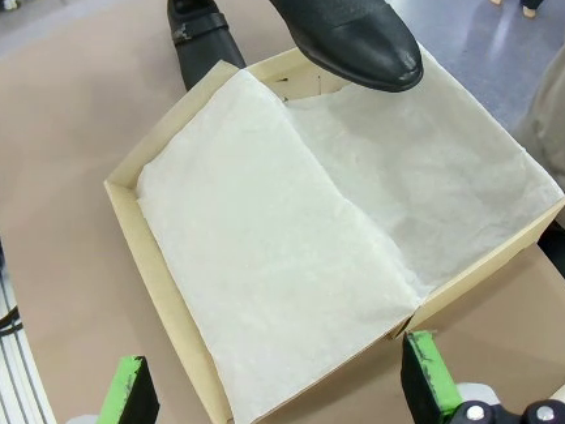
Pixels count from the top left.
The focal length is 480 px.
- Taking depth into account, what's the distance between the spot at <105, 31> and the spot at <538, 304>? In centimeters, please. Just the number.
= 82.0
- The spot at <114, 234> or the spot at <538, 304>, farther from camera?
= spot at <114, 234>
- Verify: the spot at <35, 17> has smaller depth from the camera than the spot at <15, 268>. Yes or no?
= no
